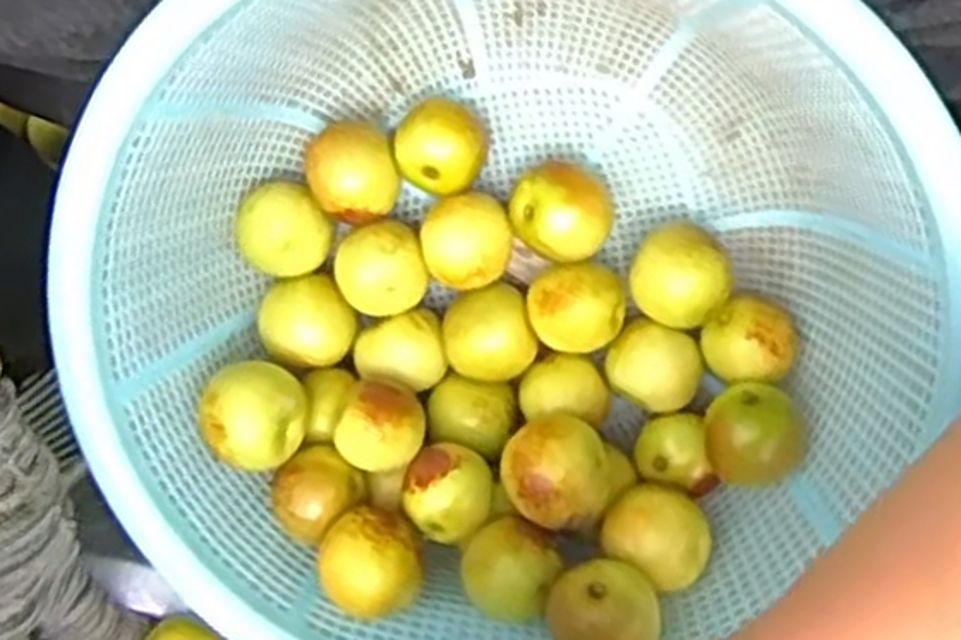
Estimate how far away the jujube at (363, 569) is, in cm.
38.2
